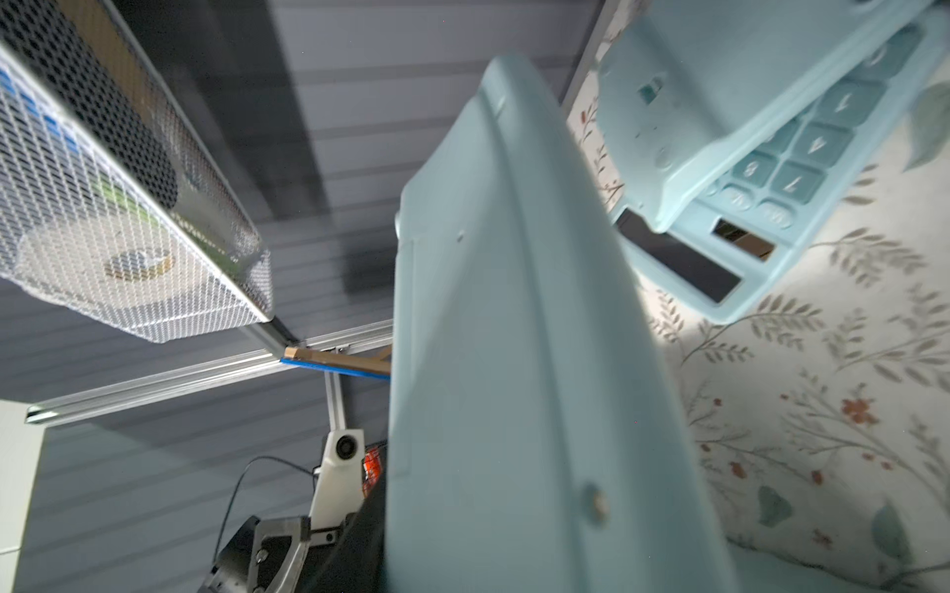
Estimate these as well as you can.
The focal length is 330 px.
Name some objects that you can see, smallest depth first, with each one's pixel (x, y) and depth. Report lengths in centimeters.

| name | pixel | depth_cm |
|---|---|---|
| light blue calculator | [733, 130] | 17.4 |
| white metal mesh basket | [114, 212] | 20.0 |
| white tape roll | [123, 260] | 24.2 |

